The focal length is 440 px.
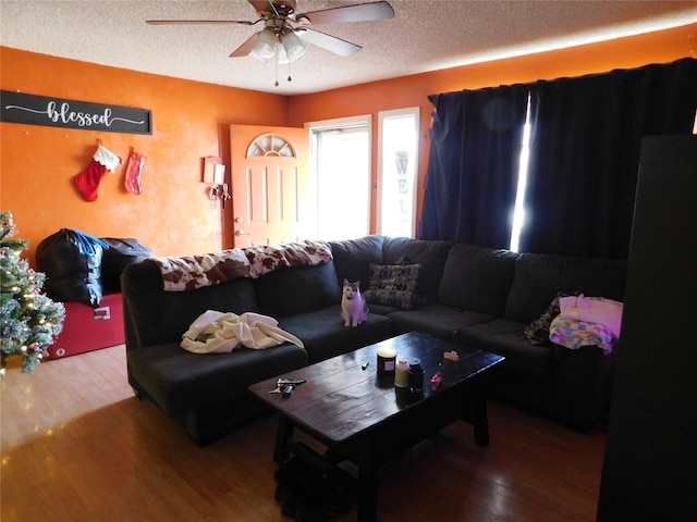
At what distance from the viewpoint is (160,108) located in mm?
4254

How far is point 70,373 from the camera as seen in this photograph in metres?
3.19

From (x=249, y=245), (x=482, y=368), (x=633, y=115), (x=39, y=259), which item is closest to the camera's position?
(x=482, y=368)

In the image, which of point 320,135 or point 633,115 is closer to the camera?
point 633,115

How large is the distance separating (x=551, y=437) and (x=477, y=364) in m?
0.69

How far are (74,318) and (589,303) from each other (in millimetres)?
3739

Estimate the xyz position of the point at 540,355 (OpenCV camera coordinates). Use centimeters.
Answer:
(112, 55, 255)

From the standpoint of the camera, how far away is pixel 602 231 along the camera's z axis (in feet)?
9.89

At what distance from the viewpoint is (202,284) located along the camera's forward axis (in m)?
2.84

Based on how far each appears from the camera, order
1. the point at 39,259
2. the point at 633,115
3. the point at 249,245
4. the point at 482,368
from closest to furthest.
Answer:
the point at 482,368 → the point at 633,115 → the point at 39,259 → the point at 249,245

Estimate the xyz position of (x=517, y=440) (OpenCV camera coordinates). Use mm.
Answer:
(941, 1002, 2445)

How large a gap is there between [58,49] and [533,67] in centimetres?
367

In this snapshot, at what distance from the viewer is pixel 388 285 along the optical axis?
363 centimetres

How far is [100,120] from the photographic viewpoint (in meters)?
3.89

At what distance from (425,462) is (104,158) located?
3585 millimetres

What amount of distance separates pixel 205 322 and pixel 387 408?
1331mm

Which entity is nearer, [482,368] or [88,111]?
[482,368]

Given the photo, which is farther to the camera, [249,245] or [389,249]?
[249,245]

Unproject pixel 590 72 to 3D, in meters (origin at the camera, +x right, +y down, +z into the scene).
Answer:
(1.72, -1.34, 3.12)

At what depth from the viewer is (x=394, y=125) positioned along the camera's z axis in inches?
173

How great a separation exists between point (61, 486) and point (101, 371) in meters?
1.34

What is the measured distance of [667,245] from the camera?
0.86m

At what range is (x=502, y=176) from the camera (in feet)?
11.5
